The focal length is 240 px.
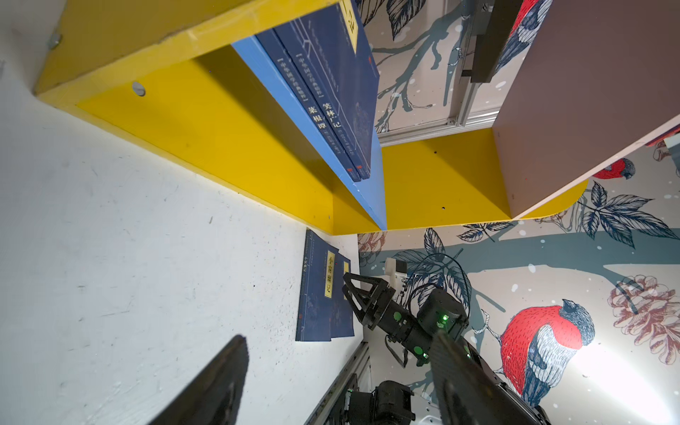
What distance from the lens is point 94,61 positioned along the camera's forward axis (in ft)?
0.41

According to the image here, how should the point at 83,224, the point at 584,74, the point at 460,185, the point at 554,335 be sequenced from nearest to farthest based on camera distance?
the point at 83,224, the point at 584,74, the point at 460,185, the point at 554,335

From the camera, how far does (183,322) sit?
21.4 centimetres

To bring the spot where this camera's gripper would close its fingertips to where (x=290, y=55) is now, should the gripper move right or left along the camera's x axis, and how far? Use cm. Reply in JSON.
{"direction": "left", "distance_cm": 2.4}

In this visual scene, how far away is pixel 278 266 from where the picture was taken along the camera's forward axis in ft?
1.21

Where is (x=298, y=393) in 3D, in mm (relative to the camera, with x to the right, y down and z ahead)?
(-65, 279, 383)

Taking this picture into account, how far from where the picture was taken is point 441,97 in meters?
0.79

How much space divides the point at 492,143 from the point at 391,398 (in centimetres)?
56.4

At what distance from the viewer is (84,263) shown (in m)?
0.15

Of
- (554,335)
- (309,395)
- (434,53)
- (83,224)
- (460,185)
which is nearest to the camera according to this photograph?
(83,224)

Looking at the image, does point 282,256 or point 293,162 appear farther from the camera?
point 293,162

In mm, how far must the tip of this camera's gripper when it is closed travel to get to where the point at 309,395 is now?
416

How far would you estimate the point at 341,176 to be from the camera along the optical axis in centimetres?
26.1

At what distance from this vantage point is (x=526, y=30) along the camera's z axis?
1.895ft

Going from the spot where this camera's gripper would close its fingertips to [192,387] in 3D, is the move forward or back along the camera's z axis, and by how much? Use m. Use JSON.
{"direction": "back", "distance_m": 0.027}

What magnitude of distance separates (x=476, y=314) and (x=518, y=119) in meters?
0.60

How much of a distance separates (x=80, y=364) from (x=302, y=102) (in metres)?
0.21

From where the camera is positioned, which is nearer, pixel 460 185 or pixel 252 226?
pixel 252 226

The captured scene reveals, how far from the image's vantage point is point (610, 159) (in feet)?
0.78

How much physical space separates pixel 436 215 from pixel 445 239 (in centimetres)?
35.9

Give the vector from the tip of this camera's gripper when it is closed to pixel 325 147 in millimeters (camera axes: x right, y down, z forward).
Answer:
(-10, -98, 108)

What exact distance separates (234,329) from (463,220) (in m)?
0.46

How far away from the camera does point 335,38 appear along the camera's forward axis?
0.554ft

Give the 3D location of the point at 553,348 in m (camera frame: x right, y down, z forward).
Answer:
(0.622, 0.382, 0.691)

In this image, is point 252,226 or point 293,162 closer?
point 252,226

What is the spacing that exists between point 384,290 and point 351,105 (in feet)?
1.18

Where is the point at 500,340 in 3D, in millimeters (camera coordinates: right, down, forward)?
(497, 384, 736)
